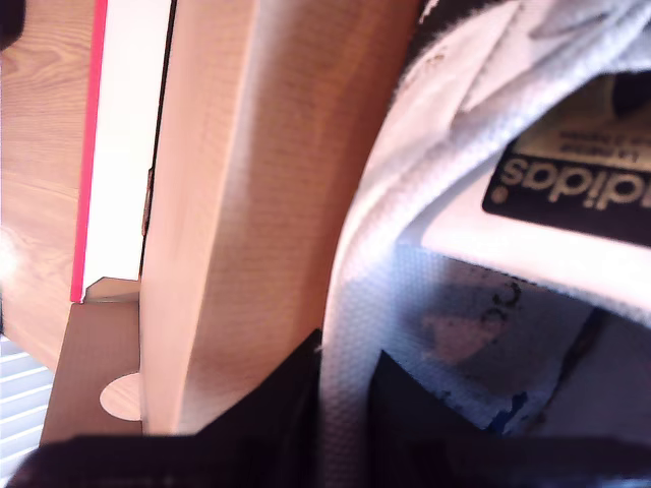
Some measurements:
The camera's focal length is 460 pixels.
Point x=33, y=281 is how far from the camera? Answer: 45.0 cm.
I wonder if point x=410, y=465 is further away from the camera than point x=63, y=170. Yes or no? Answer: No.
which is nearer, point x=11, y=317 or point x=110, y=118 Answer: Point x=110, y=118.
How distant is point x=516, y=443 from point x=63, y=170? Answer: 43.6 cm.
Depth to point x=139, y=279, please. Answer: 32.3 cm.
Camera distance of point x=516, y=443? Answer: 5.6 cm.
